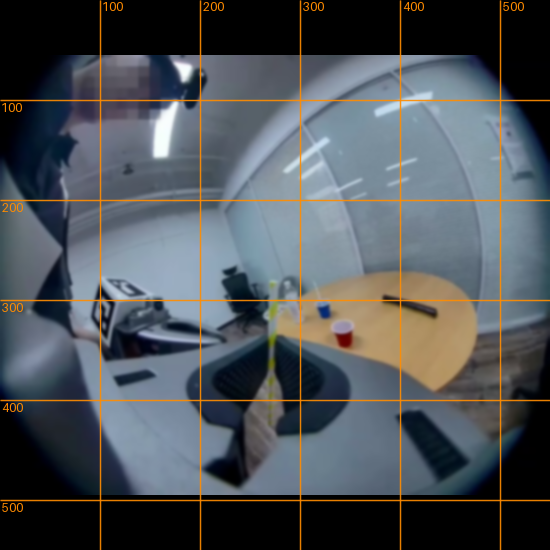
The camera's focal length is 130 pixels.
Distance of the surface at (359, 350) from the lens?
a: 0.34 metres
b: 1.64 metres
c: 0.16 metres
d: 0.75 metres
a: 0.34 metres
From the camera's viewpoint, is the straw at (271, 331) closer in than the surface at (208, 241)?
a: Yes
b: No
a: Yes
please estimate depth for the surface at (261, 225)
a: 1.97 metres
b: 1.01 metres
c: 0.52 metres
a: 1.97 metres
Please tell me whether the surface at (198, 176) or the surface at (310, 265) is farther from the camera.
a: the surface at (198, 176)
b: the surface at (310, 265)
a: the surface at (198, 176)
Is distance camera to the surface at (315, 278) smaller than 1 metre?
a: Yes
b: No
b: No
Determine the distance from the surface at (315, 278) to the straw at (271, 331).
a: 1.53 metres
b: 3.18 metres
a: 1.53 metres
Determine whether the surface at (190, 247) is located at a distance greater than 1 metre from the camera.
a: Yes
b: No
a: Yes
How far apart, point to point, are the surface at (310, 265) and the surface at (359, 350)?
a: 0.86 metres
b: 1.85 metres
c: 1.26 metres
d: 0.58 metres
c: 1.26 metres
